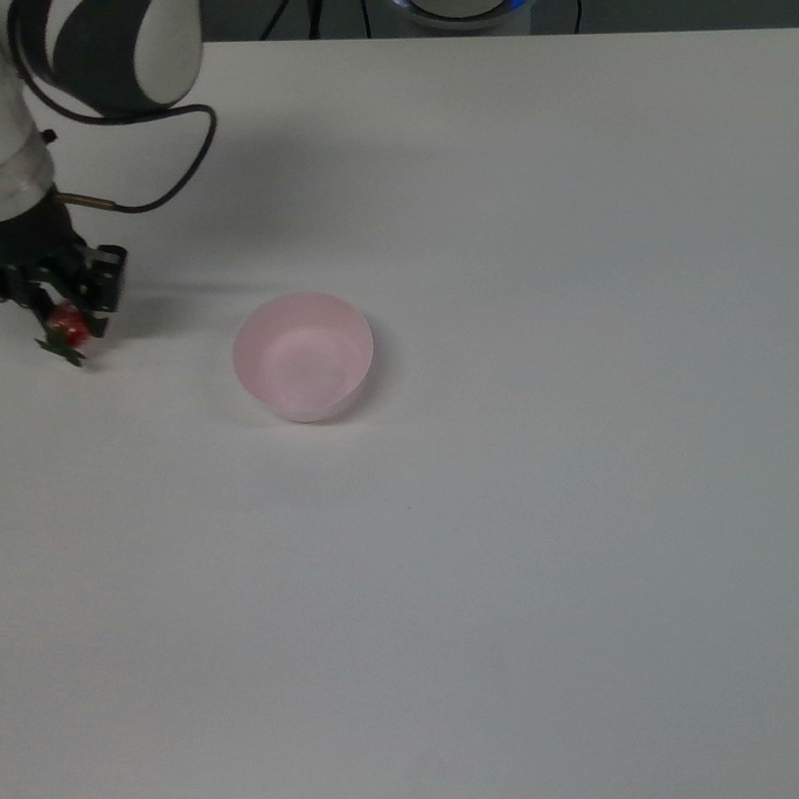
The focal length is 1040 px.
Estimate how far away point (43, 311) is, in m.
0.89
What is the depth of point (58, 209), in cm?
78.1
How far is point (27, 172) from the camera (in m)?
0.72
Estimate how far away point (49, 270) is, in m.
0.81
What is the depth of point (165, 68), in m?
0.67
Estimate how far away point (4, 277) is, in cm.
86.4
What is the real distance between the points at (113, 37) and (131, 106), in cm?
4.9
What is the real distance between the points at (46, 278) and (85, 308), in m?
0.05
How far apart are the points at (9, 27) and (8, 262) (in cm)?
18.3
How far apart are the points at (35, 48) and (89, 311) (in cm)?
25.8
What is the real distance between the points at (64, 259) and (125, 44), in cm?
22.8
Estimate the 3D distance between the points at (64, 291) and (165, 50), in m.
0.26
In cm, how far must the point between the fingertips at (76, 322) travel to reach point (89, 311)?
5.1
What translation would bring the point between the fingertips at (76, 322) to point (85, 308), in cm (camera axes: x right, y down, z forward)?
2.7, -0.8, -4.3
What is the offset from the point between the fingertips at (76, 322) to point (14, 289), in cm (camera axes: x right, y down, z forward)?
-2.0, -2.1, -6.7
